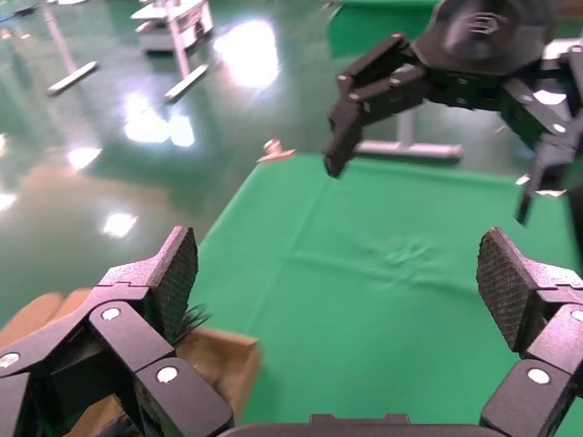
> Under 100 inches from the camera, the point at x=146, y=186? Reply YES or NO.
YES
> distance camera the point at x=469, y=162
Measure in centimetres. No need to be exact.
About 199 centimetres
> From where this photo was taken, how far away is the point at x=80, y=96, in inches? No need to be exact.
About 120 inches
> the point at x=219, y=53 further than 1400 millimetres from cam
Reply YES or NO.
YES
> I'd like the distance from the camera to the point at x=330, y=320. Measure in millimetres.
About 613 millimetres
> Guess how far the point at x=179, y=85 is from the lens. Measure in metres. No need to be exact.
About 2.96 metres
